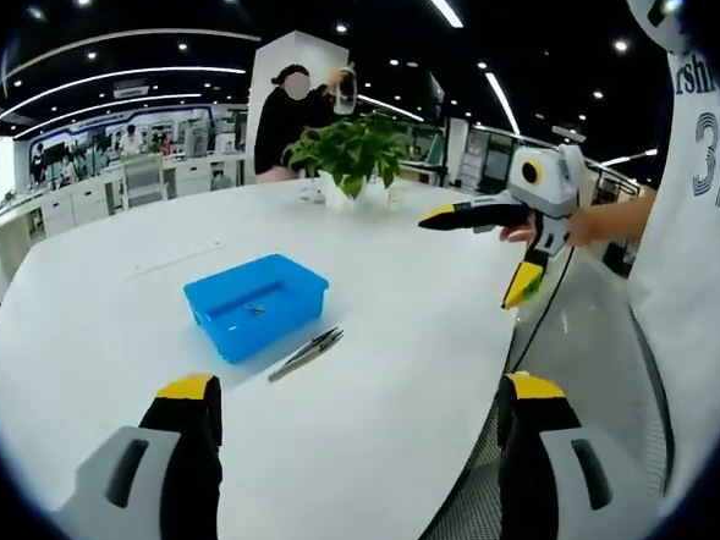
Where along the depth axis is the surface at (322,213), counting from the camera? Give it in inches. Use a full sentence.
The distance between the camera and the surface at (322,213) comes out to 32.0 inches.
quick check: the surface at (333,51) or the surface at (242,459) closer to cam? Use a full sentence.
Comparing the surface at (333,51) and the surface at (242,459), the smaller distance from the camera belongs to the surface at (242,459).
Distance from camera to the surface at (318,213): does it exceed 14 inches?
yep
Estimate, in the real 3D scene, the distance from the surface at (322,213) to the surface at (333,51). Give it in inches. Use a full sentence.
The surface at (322,213) and the surface at (333,51) sit about 136.5 inches from each other.
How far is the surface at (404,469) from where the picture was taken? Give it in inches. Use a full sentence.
The surface at (404,469) appears at a camera distance of 6.9 inches.
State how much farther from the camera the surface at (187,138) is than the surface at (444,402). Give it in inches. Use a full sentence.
The extra depth of the surface at (187,138) over the surface at (444,402) is 87.1 inches.
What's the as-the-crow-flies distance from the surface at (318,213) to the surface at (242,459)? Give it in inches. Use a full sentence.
The distance of the surface at (318,213) from the surface at (242,459) is about 29.0 inches.
